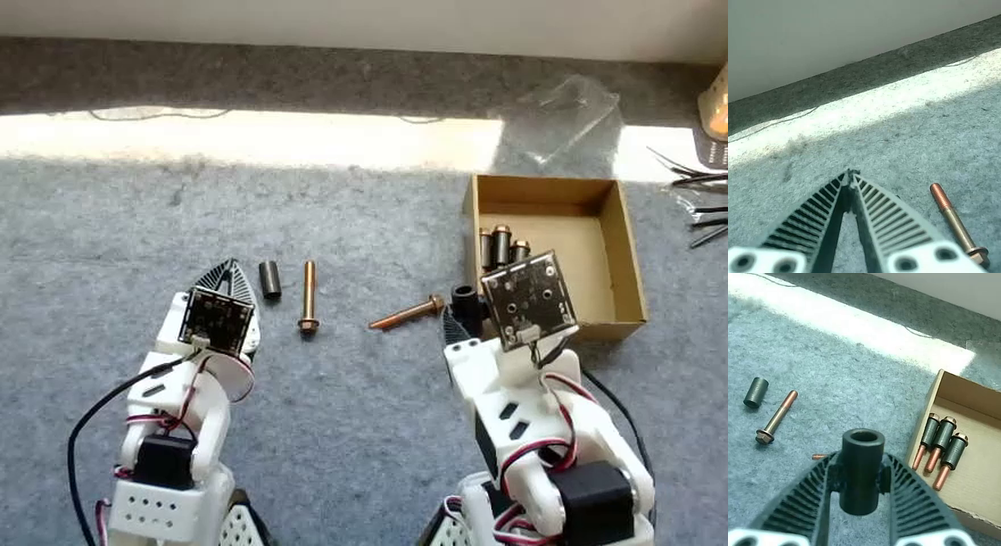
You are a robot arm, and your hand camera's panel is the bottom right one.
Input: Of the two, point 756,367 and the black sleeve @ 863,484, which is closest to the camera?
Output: The black sleeve @ 863,484.
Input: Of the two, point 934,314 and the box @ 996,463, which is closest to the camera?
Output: The box @ 996,463.
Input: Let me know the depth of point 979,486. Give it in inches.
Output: 11.4 in.
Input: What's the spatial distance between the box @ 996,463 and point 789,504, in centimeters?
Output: 28.8 cm.
